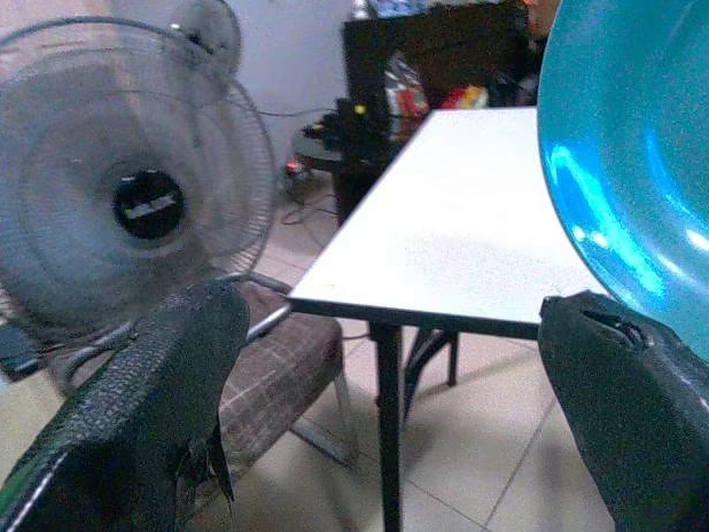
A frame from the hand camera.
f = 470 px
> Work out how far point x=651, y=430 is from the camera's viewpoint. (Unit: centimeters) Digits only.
6.6
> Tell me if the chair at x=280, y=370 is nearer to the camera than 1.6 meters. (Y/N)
Y
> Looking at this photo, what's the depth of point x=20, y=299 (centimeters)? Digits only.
60.5
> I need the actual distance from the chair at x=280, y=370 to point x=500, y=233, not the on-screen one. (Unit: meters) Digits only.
0.396
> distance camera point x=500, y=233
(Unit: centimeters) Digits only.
44.7
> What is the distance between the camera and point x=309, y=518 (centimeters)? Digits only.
88.0
